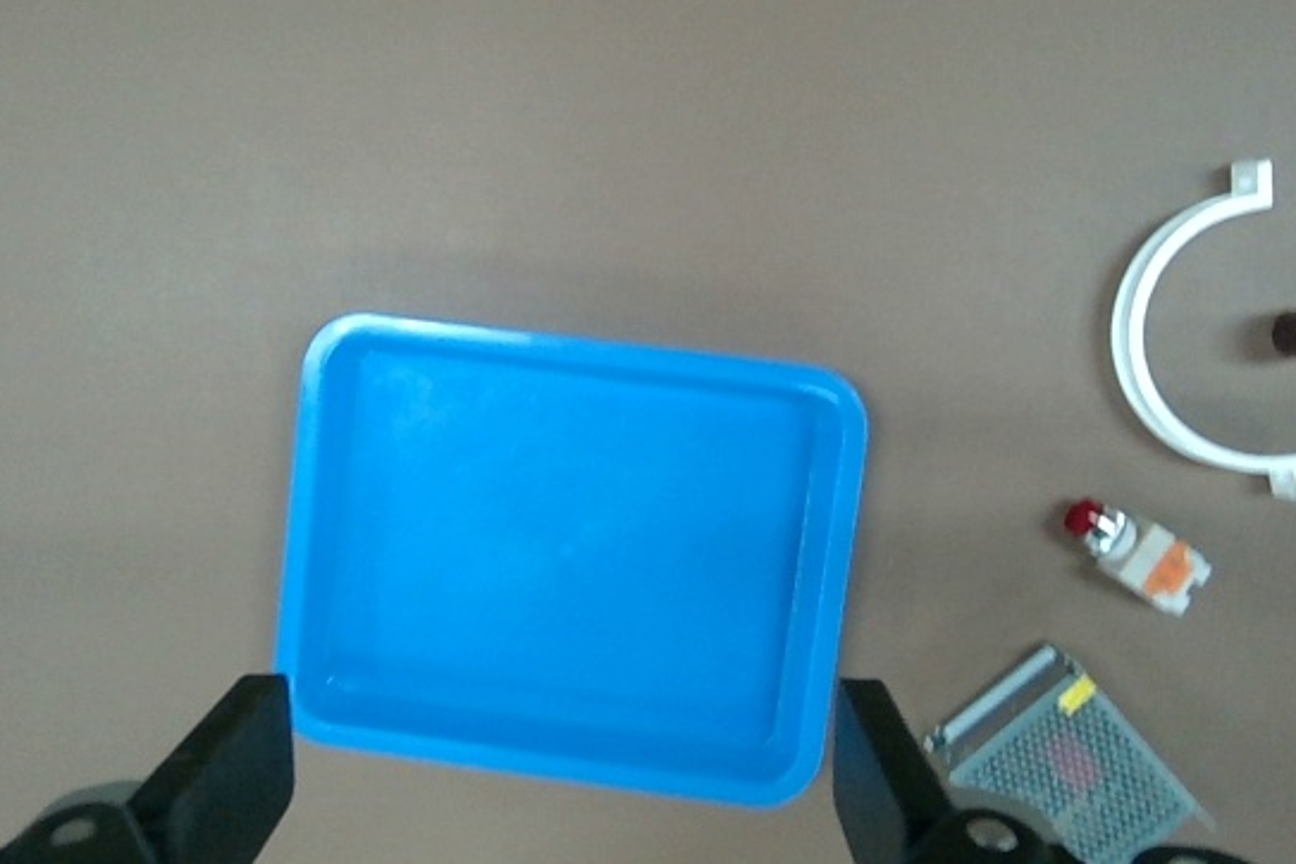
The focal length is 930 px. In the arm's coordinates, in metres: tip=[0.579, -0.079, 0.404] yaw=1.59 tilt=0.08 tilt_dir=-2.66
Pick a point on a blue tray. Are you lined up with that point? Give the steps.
Blue tray: pixel (569, 562)
Where the gripper would land: (629, 470)
Error right in the image ≈ -0.038 m
Error up in the image ≈ -0.056 m
Image right, in the arm's axes = (cos(yaw), sin(yaw)) = (cos(1.59), sin(1.59)) = (-0.019, 1.000)
Image up, in the arm's axes = (-sin(yaw), cos(yaw)) = (-1.000, -0.019)
Move = error right × image right + error up × image up = -0.038 × (-0.019, 1.000) + (-0.056) × (-1.000, -0.019) = (0.057, -0.037) m
Goal = tip + move = (0.579, -0.079) + (0.057, -0.037) = (0.636, -0.116) m
Length of the move = √(0.057² + (-0.037)²) = 0.068 m
Lined up (within 0.02 m)? 0.068 ≥ 0.02, so no
